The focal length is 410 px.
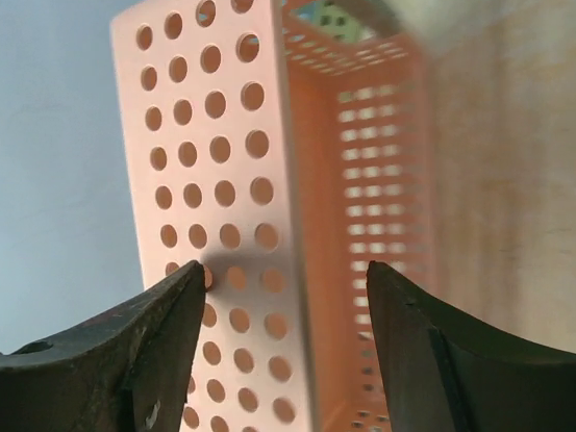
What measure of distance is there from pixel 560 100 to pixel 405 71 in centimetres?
10.0

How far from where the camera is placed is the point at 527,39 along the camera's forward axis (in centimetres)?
21.1

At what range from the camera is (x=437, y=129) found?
11.09 inches

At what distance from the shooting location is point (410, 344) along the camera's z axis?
0.315ft

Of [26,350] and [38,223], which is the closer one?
[26,350]

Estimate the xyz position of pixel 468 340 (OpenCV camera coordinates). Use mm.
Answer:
(34, 24, 76)

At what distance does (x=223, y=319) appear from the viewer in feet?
0.493

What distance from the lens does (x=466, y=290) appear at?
276mm

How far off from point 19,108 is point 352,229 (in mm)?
527

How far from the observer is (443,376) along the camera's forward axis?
3.00 inches

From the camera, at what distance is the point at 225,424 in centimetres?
16.3

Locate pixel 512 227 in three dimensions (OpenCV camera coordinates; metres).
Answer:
(0.132, 0.007, 0.234)

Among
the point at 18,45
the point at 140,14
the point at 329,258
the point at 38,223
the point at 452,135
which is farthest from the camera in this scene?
the point at 38,223

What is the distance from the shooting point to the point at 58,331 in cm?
65.1

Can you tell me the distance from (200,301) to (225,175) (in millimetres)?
43

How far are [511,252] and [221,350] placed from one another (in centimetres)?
18.1

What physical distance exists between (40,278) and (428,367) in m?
0.678

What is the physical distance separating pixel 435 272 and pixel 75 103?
1.808 ft

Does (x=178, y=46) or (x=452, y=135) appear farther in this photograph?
(x=452, y=135)

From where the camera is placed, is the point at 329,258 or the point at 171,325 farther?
the point at 329,258

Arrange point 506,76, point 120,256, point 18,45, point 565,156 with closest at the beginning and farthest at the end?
point 565,156, point 506,76, point 18,45, point 120,256

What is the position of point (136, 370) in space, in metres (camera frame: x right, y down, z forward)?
(-0.030, 0.031, 0.083)

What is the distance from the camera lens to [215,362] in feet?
0.517
